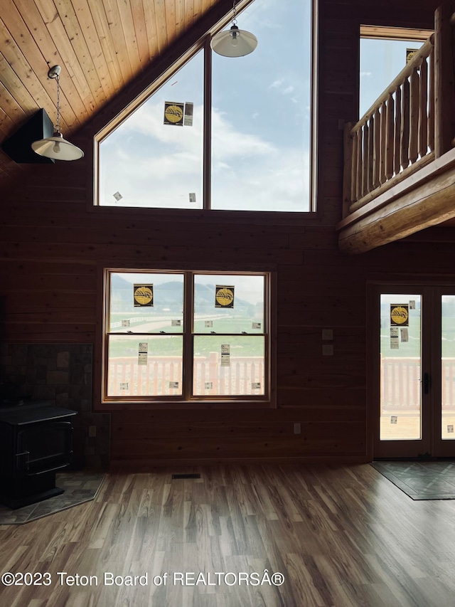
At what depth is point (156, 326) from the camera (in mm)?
4891

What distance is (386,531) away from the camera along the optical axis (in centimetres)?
334

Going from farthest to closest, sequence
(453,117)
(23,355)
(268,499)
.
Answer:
(23,355)
(268,499)
(453,117)

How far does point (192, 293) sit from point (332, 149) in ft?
7.53

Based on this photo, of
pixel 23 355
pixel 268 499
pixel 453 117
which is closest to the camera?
pixel 453 117

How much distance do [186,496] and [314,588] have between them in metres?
1.63

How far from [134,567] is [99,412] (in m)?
2.12

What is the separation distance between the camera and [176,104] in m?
4.99

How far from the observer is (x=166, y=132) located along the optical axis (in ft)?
16.3

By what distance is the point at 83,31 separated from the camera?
3598 millimetres

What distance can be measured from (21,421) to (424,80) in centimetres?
413

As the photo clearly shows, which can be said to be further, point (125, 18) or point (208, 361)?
point (208, 361)

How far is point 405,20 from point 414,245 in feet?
8.72

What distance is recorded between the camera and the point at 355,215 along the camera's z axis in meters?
4.40

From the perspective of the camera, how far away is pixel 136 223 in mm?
4812

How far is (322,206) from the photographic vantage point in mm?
5023

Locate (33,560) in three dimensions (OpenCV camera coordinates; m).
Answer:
(-1.28, 1.69, 2.90)

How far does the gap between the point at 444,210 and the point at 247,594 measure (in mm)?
2752

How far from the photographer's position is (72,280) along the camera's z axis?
4738 millimetres

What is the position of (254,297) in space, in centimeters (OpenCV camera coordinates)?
(30, -7, 503)

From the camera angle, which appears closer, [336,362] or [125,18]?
[125,18]

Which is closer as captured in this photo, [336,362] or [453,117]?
[453,117]

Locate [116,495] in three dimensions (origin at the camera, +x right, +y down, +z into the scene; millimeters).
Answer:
(-1000, 1726, 3973)
